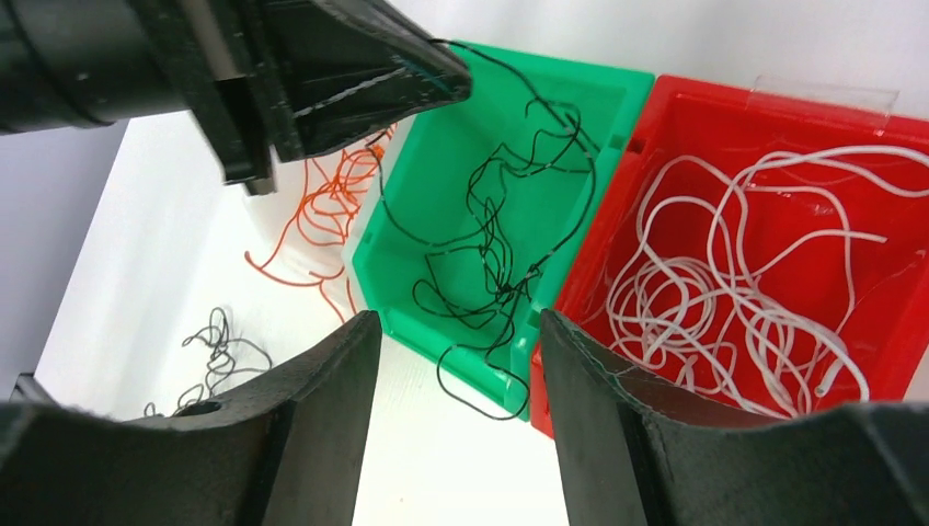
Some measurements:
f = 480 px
Operator: Imagine arms parked at each side of the frame. Which arm, right or left, would need to stretch less to reach the red bin at x=701, y=110?
Robot: right
Operator: To slide the red bin at x=701, y=110 toward the centre of the photo, which side of it should I push, right or left?
Robot: right
